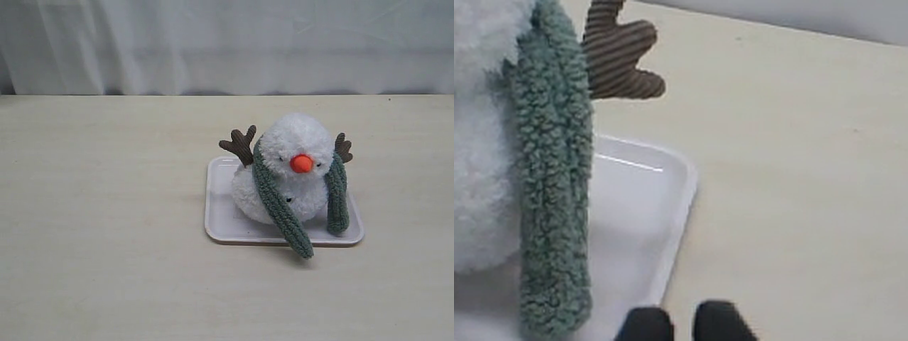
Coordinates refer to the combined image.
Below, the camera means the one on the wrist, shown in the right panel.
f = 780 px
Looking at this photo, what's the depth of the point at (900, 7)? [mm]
About 681 mm
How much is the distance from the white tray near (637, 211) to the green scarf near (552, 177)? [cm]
About 12.2 cm
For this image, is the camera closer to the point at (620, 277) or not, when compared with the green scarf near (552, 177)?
Nope
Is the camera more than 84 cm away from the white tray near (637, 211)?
Nope
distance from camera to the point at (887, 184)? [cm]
About 50.3 cm
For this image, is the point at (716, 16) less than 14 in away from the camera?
Nope
